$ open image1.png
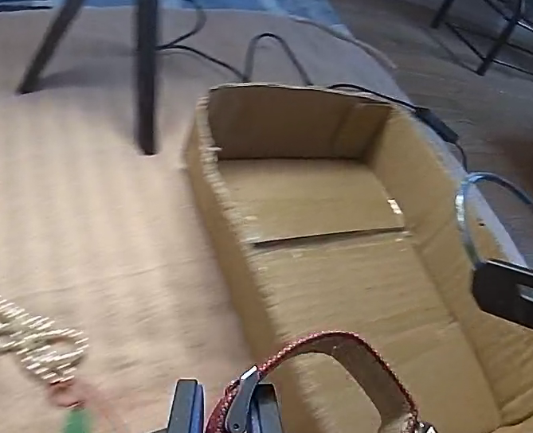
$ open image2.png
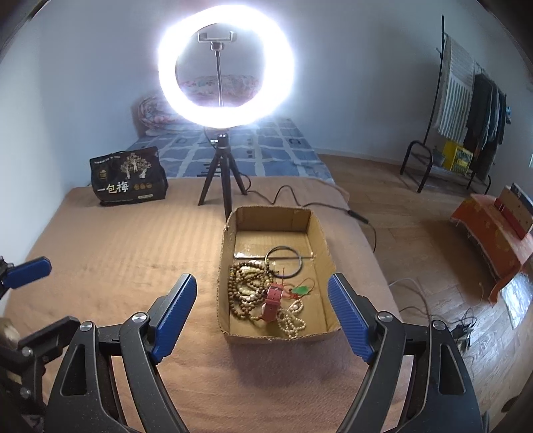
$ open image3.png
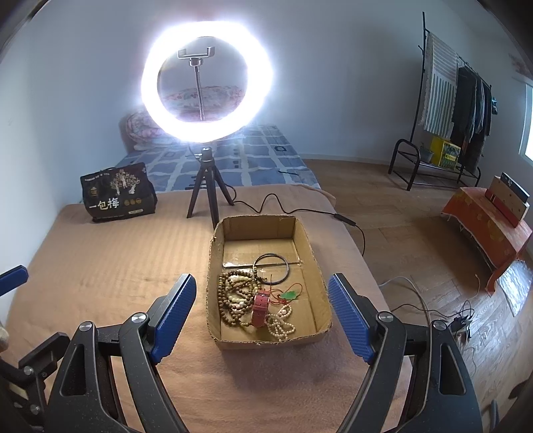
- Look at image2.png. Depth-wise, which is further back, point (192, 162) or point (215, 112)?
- point (192, 162)
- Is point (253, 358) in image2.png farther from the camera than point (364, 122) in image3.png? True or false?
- false
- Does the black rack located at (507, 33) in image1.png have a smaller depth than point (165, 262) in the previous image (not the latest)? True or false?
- false
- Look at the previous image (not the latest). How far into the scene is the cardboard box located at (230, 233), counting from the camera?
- 39.3 centimeters
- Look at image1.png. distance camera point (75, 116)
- 35.1 centimeters
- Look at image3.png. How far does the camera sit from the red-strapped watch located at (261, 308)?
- 26.8 centimeters
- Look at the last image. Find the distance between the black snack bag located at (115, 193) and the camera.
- 48.0 centimeters
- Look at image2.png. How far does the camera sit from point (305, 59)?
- 121.4 centimeters
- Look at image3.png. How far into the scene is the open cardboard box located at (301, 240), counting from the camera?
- 40.5 centimeters
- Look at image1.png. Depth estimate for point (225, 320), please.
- 27.4 centimeters
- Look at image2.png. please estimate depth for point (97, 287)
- 30.4 centimeters
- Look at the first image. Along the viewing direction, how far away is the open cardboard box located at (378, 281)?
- 32.7 centimeters
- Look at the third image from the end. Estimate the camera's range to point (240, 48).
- 48.7 centimeters
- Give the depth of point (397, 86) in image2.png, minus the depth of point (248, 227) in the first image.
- 93.8 centimeters
